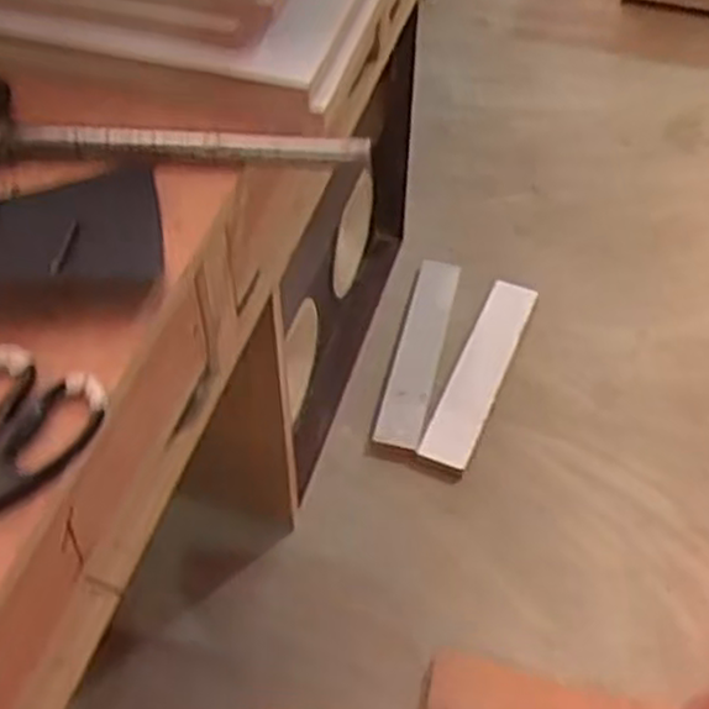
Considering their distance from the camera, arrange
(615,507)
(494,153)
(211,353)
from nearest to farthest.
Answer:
(211,353) < (615,507) < (494,153)

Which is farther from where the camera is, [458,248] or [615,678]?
[458,248]

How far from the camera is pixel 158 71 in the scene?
69.8 cm

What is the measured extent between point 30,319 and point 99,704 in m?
0.607

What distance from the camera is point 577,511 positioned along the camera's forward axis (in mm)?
1224

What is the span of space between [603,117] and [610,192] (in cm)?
20.9

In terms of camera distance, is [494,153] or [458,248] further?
[494,153]

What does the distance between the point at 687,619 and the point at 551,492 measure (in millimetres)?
231

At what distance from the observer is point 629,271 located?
1506 mm

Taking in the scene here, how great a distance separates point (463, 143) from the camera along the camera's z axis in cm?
166.1

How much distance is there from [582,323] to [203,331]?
881 mm

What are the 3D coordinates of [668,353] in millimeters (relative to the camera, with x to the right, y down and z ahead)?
(482, -1, 1407)

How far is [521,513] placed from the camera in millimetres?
1219

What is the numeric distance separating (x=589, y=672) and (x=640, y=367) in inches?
19.50

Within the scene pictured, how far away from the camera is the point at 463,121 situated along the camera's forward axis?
1.705m

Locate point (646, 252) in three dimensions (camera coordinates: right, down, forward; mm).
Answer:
(491, -171, 1539)

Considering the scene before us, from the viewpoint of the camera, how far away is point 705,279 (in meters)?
1.502

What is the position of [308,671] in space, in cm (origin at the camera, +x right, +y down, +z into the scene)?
(-5.5, 37.5, 108.5)

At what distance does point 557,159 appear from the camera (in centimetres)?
166.4

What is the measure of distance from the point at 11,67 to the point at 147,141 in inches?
5.75

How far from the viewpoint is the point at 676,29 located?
1.893m

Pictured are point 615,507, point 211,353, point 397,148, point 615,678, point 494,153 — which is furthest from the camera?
point 494,153

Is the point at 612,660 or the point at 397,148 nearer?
the point at 612,660
